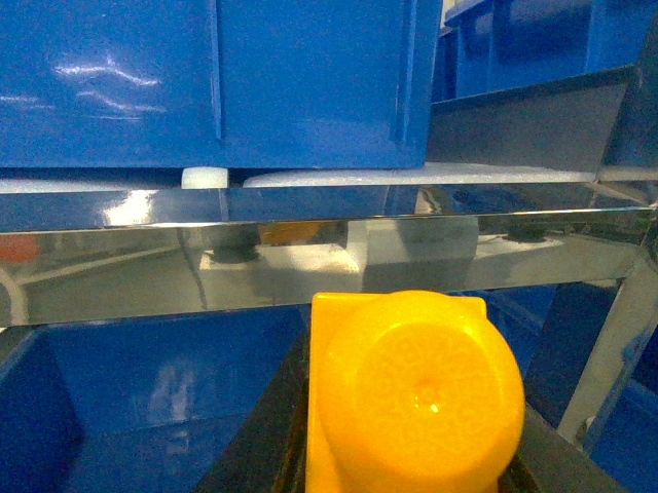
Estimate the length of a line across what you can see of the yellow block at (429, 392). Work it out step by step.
True span ~ 3.4 cm
Edge pixels: (309, 392), (522, 392)
Span in pixels = 522 - 309 = 213 px
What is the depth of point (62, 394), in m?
0.529
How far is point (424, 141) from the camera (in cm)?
25.1
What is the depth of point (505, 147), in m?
0.331
